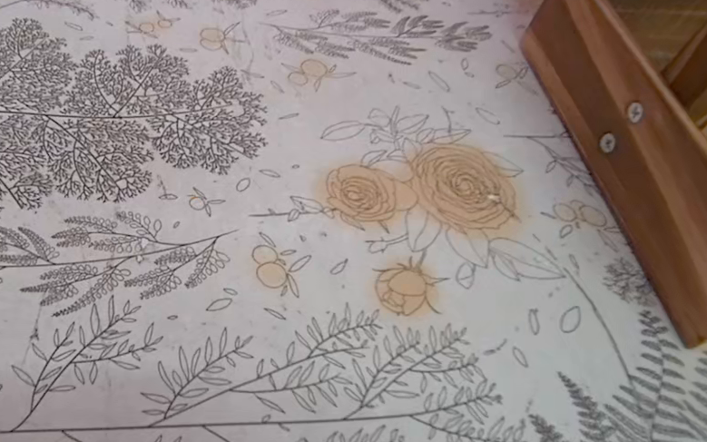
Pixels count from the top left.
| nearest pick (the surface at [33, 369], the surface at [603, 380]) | surface at [33, 369] |
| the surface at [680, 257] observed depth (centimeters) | 24 |
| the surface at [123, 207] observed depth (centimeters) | 20 |
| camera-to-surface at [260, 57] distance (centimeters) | 26 |
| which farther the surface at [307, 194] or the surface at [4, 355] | surface at [307, 194] |
